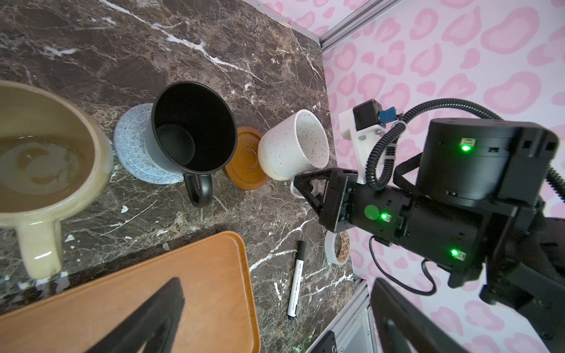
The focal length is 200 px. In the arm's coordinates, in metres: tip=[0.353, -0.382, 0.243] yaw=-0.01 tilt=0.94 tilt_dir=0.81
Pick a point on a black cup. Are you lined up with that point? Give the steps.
Black cup: pixel (191, 135)
Where the gripper would land if lowered vertically: (152, 241)
Error right in the picture ≈ 0.034 m
Error up in the picture ≈ 0.139 m
Picture right, in the arm's axes = (cos(yaw), sin(yaw)) = (cos(-0.01), sin(-0.01)) = (1.000, -0.010)
Picture up, in the arm's axes = (-sin(yaw), cos(yaw)) = (0.010, 1.000)
Move = error right × picture right + error up × picture up = 0.034 × (1.000, -0.010) + 0.139 × (0.010, 1.000) = (0.035, 0.139) m
New position = tip + move = (0.353, -0.382) + (0.035, 0.139) = (0.388, -0.243) m
Distance to move = √(0.035² + 0.139²) = 0.143 m
Lined up (within 0.02 m)? 0.143 ≥ 0.02, so no
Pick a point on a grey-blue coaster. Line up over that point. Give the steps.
Grey-blue coaster: pixel (128, 133)
Where the gripper would land if lowered vertically: (152, 241)
Error right in the picture ≈ -0.039 m
Error up in the picture ≈ 0.127 m
Picture right, in the arm's axes = (cos(yaw), sin(yaw)) = (cos(-0.01), sin(-0.01)) = (1.000, -0.010)
Picture up, in the arm's axes = (-sin(yaw), cos(yaw)) = (0.010, 1.000)
Move = error right × picture right + error up × picture up = -0.039 × (1.000, -0.010) + 0.127 × (0.010, 1.000) = (-0.038, 0.127) m
New position = tip + move = (0.353, -0.382) + (-0.038, 0.127) = (0.315, -0.255) m
Distance to move = √((-0.038)² + 0.127²) = 0.133 m
Lined up before the move (within 0.02 m)? 0.133 ≥ 0.02, so no
